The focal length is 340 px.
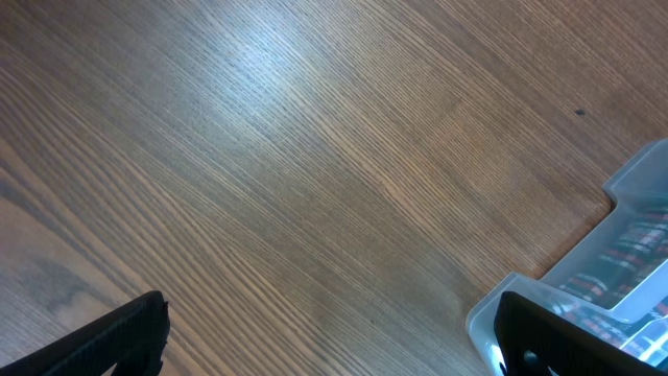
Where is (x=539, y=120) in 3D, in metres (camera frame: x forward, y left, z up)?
(0.283, -0.171, 0.058)

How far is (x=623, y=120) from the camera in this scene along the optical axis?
28.3 centimetres

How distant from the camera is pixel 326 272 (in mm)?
292

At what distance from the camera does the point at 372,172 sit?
0.286 m

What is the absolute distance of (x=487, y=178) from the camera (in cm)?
28.6

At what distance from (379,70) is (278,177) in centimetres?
12.2

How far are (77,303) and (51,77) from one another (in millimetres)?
193

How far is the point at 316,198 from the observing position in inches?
11.31

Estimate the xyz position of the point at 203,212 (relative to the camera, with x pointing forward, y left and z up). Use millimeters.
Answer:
(288, 112, -20)

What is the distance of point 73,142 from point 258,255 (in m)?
0.182

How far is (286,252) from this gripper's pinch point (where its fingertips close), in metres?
0.201

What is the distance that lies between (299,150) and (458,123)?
13.5cm

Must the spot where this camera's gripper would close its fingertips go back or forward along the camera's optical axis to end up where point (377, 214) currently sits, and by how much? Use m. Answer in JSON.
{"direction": "forward", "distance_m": 0.193}

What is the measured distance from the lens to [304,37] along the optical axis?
277mm

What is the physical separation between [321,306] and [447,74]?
223 millimetres

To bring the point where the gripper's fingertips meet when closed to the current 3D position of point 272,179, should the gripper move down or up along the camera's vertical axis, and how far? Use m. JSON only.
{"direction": "up", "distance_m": 0.042}

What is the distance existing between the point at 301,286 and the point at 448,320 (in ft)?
0.434

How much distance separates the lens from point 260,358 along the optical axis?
29.8cm

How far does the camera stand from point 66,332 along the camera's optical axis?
29.6 centimetres

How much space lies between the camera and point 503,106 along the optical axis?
0.282 metres

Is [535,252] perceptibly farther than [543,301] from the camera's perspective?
Yes

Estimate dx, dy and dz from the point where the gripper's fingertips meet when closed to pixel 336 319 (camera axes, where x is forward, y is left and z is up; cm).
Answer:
(20.0, -0.2, -8.0)

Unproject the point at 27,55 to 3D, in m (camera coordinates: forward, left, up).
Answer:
(0.277, 0.254, 0.110)
